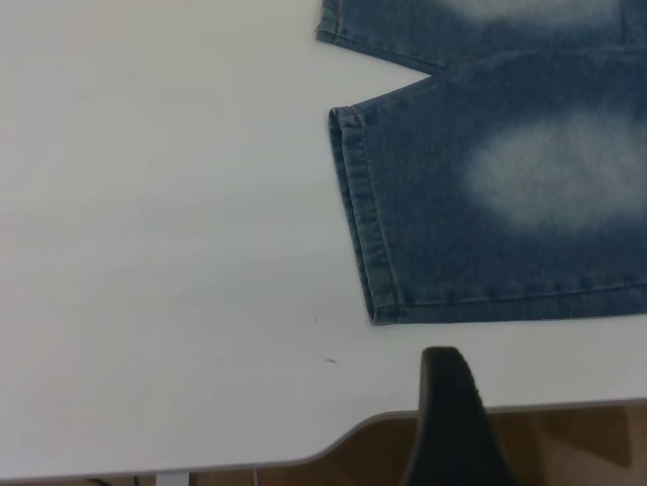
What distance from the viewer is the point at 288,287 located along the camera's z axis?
34.8cm

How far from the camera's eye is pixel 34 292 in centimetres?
34.5

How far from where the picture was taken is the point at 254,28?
0.422 meters

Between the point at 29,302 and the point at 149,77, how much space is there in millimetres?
161

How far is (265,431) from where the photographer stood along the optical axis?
1.031ft

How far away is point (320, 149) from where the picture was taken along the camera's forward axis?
38.7 centimetres

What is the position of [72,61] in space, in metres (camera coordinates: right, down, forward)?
(-0.167, -0.123, 0.406)

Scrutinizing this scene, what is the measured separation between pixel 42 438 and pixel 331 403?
0.475ft

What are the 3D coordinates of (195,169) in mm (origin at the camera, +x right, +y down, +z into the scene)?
(-82, -49, 379)

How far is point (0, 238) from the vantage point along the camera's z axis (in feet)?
1.173

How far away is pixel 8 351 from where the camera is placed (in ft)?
1.085

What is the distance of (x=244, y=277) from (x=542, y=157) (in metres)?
0.195

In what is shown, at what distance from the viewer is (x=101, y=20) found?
1.366 ft

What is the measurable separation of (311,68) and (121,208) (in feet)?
0.501

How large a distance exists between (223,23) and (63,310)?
0.709ft

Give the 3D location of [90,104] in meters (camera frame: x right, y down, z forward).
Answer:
(-0.152, -0.092, 0.396)

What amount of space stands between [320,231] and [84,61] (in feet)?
0.640

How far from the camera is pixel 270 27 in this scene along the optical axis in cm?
42.3
